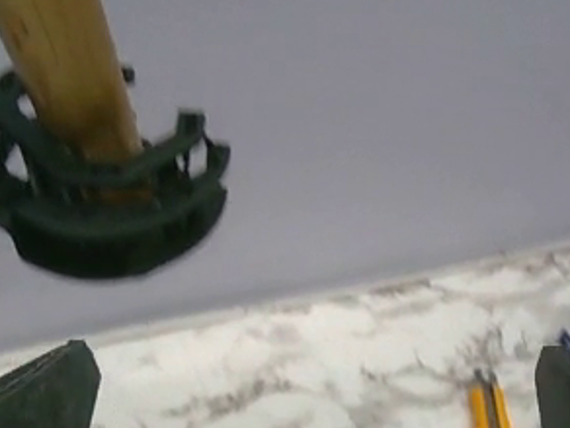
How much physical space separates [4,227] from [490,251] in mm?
566

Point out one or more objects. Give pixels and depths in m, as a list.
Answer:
- clip [104, 188]: 0.274 m

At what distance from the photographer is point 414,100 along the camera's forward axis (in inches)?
22.57

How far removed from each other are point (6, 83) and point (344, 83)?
277mm

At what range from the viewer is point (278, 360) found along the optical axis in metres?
0.605

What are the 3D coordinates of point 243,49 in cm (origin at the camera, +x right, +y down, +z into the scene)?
(-2.5, -10.0, 48.5)

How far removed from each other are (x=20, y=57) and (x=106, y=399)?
35.1 centimetres

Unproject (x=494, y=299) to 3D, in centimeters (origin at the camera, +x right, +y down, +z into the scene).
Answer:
(19.8, 8.1, 70.4)

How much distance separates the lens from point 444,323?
670 millimetres

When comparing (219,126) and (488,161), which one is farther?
(488,161)

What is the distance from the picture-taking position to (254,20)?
18.65 inches

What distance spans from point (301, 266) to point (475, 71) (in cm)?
21.2

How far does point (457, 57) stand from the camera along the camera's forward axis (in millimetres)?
561

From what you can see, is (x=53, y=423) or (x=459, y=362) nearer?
(x=53, y=423)

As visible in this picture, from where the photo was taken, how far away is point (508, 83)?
0.601 meters

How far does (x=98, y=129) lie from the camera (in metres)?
0.282

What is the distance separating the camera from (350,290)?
2.229ft

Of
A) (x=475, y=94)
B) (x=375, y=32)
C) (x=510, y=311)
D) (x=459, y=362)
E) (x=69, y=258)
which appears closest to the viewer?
(x=69, y=258)
